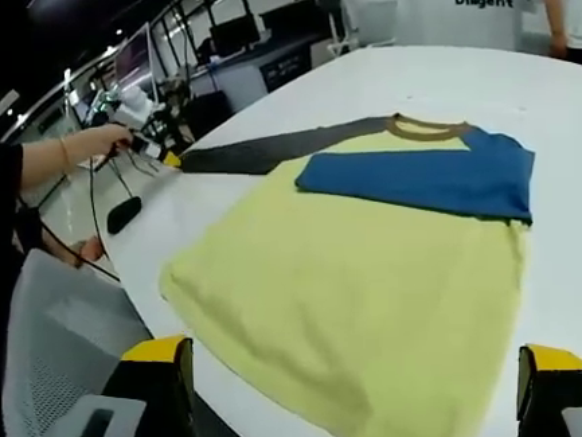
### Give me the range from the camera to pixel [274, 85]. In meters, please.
2.178 meters

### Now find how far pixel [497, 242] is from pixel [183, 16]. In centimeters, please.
606.1 centimeters

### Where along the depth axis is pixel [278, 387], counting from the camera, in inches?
7.6 inches

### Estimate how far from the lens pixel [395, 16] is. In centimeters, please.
168.2 centimeters

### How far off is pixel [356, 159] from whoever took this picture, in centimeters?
37.3 centimeters

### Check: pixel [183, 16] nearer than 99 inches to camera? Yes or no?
No

